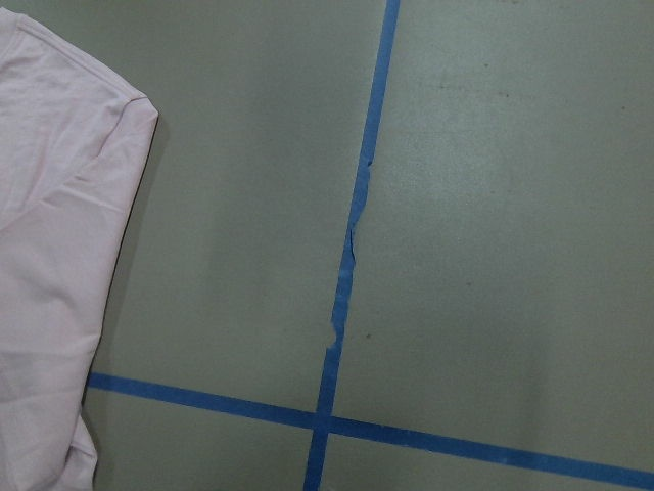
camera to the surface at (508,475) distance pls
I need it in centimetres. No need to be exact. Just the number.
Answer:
28
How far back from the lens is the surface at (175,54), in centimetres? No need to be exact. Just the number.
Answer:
37
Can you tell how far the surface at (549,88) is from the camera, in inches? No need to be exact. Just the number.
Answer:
14
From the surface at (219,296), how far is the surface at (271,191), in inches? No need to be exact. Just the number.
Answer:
3
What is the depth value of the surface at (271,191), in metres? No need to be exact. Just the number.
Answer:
0.34
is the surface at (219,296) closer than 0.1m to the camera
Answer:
No.
